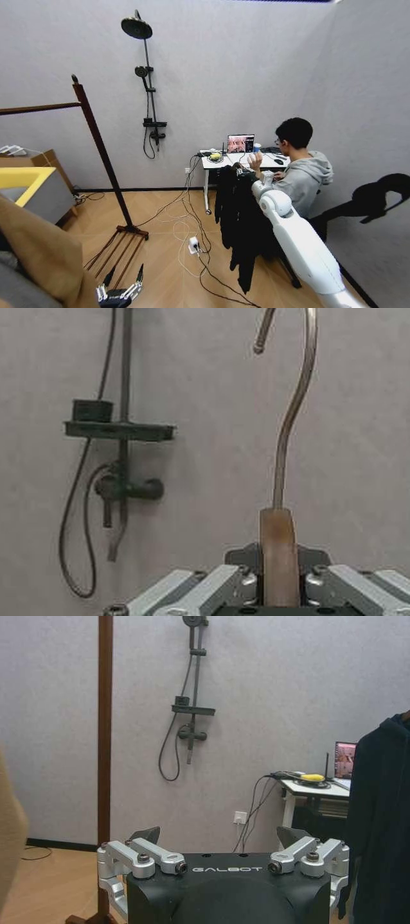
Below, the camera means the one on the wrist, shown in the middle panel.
Question: What is the distance between the camera and the spot at pixel (x=198, y=419)? (Unit: m) No need to be exact.
Answer: 1.4 meters

Question: From this vantage point, how far off is the spot at pixel (x=265, y=475)? (Unit: m) No need to be exact.
Answer: 1.4 meters

Question: Would you say the spot at pixel (x=168, y=448) sits under 3 meters away from the camera? Return a boolean.
Answer: true

Question: Which is further off, the spot at pixel (x=43, y=527) or the spot at pixel (x=232, y=351)?
Answer: the spot at pixel (x=43, y=527)

Question: I want to know how far the spot at pixel (x=168, y=557) is from the camera. (Unit: m) No need to be exact.
Answer: 1.5 meters

